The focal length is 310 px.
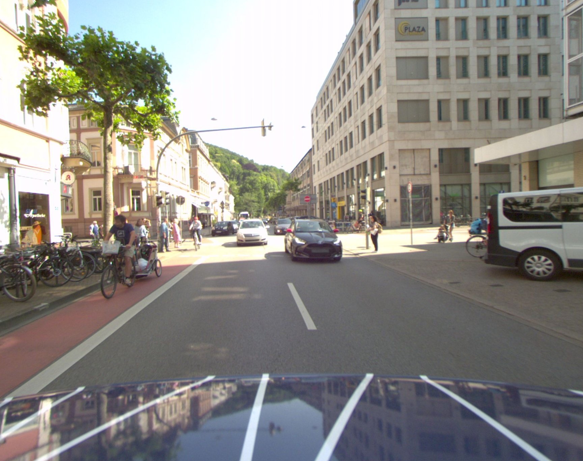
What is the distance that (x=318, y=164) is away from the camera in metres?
65.7

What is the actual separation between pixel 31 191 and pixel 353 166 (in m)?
36.5

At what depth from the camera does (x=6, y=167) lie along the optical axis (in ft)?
37.3

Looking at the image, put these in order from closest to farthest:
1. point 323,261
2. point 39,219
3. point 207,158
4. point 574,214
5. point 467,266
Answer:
point 574,214 → point 467,266 → point 323,261 → point 39,219 → point 207,158

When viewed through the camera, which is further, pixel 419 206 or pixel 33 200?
pixel 419 206

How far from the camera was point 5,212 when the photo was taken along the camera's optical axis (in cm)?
1157

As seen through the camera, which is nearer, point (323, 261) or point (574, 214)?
point (574, 214)

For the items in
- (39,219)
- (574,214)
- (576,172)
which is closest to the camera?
(574,214)

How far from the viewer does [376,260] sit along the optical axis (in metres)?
11.7

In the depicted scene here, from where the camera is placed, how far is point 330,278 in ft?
28.1

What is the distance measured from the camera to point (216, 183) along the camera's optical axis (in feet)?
225

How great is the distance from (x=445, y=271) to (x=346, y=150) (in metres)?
39.2

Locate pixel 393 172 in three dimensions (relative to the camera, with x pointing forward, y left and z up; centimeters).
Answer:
(3144, -995, 578)

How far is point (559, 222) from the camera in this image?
21.9ft

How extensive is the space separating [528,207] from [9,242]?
680 inches

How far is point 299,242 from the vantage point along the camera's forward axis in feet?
37.3

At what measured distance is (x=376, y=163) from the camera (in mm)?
35322

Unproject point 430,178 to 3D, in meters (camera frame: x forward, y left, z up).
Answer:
(32.21, -13.82, 5.27)

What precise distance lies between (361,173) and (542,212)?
34692 millimetres

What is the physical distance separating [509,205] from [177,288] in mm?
7805

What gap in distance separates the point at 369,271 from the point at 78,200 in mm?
28455

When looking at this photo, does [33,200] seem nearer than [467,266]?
No

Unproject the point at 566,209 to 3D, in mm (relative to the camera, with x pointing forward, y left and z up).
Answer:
(6648, -5473, 427)
